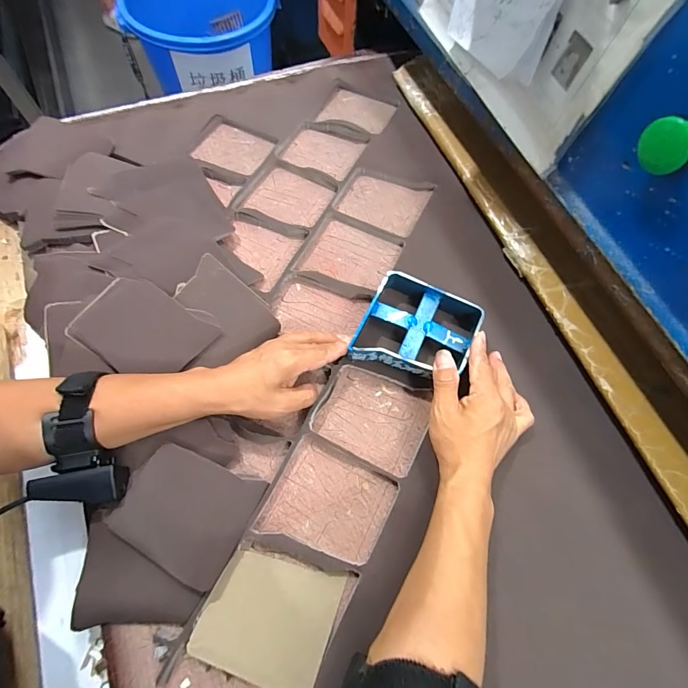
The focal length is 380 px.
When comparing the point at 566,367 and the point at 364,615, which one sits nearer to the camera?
the point at 364,615

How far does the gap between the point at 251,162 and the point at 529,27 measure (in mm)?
361

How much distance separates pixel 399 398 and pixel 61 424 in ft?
1.021

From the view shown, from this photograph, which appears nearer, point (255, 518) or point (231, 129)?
point (255, 518)

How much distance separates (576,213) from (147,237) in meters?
0.467

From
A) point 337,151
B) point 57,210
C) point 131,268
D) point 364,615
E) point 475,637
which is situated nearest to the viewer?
point 475,637

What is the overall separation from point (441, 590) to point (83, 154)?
65.5 centimetres

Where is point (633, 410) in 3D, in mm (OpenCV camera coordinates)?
(290, 67, 384)

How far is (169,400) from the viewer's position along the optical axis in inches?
13.45

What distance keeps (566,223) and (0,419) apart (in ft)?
1.782

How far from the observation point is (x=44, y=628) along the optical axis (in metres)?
0.352

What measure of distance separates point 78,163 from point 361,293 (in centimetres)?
41.9

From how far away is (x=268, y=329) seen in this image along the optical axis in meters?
0.425

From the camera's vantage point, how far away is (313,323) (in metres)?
0.454

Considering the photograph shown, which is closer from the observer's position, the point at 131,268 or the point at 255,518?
the point at 255,518

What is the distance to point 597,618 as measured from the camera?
0.347m

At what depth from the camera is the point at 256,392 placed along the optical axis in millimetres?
359

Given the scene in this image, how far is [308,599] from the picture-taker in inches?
13.76

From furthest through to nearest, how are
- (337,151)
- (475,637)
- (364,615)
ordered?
(337,151) > (364,615) > (475,637)

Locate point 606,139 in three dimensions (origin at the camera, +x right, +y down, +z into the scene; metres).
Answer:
(0.232, -0.181, 0.340)

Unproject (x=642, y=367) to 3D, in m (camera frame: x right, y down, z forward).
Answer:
(0.305, 0.024, 0.393)

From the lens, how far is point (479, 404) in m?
0.346

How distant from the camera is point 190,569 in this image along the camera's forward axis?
0.327m
